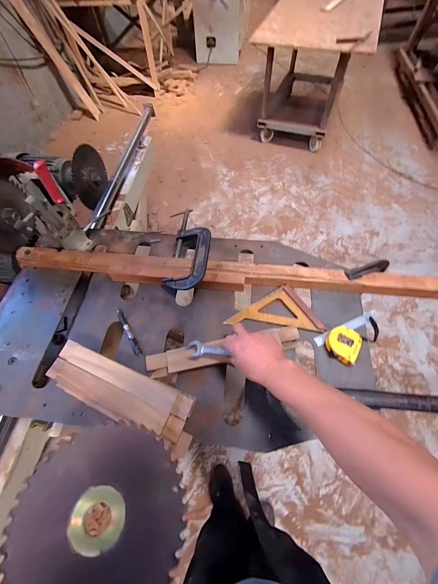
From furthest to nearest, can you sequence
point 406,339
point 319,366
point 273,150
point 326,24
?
1. point 273,150
2. point 326,24
3. point 406,339
4. point 319,366

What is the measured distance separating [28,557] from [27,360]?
1.188 ft

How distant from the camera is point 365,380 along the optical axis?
1.745 ft

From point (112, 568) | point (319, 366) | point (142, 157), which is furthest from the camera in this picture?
point (142, 157)

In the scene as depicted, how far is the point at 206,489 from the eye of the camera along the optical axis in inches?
42.36

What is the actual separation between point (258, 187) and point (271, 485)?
1882mm

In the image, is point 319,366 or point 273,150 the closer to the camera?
point 319,366

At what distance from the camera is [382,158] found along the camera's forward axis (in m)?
2.069

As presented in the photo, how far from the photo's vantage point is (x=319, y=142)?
2058 millimetres

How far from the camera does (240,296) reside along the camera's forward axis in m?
0.629

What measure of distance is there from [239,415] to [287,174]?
2.007 metres

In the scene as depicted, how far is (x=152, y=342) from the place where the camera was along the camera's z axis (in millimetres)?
583

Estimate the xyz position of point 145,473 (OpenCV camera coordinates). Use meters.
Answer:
(-0.109, 0.271, 0.376)

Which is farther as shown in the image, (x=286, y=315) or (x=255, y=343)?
(x=286, y=315)

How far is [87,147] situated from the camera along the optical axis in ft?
3.123

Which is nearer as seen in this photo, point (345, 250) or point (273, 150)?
point (345, 250)

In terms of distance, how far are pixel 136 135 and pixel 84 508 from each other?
4.229 feet

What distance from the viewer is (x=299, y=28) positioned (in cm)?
160.1

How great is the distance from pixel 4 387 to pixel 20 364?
51 millimetres

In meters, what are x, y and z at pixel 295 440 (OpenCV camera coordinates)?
(0.144, 0.280, 0.474)

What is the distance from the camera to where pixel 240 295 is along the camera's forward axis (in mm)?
631

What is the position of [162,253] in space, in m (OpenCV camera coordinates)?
(-0.162, -0.110, 0.717)

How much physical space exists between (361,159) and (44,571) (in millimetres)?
2631
